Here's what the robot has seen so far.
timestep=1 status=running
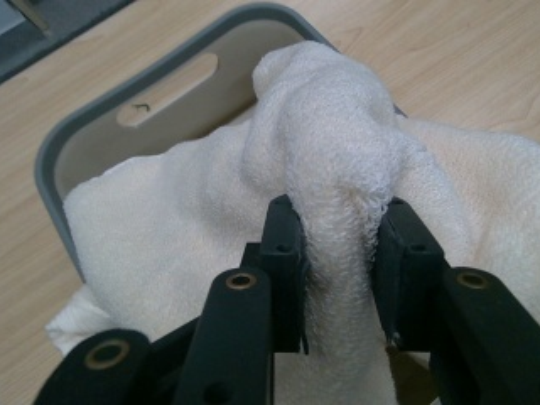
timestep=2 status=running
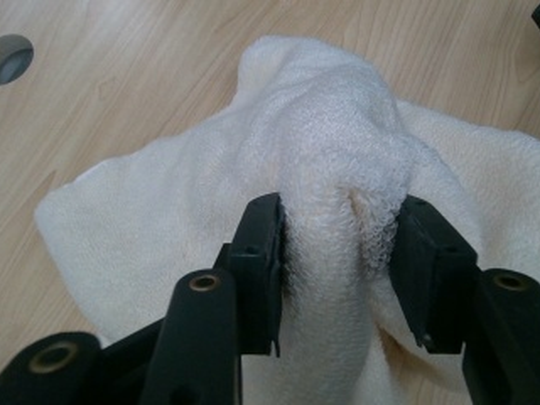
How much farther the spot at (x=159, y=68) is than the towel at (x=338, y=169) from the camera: 19.5 cm.
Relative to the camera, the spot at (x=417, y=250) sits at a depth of 8.0 cm.
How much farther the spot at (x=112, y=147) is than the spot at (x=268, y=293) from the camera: 19.6 cm.
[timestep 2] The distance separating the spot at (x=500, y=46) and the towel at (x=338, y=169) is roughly 23.5 cm.
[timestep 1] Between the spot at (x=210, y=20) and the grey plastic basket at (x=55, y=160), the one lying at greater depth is the spot at (x=210, y=20).
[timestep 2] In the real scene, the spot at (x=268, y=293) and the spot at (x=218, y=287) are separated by 1.3 cm, point to point.
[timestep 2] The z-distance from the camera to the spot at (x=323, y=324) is 9.7 cm.
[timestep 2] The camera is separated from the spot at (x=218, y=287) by 6.9 cm.
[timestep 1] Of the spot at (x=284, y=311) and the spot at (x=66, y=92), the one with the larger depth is the spot at (x=66, y=92).
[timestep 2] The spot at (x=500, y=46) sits 24.6 cm from the camera.
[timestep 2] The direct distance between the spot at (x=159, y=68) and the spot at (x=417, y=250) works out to 26.4 cm.
